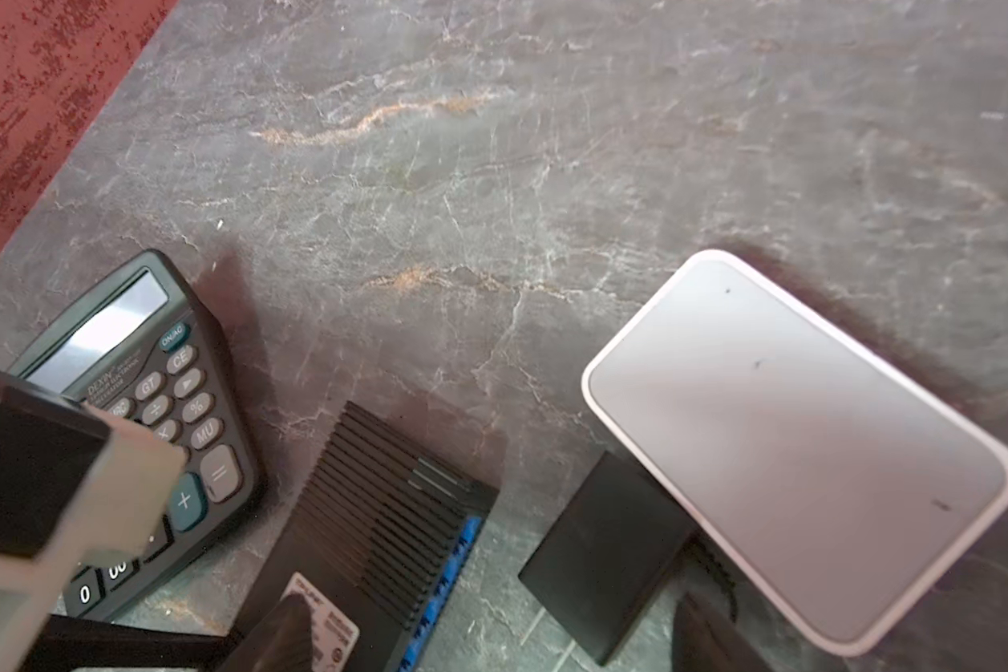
width (the white rounded plastic box):
7.1 cm
the white rounded plastic box distance from viewpoint:
15.9 cm
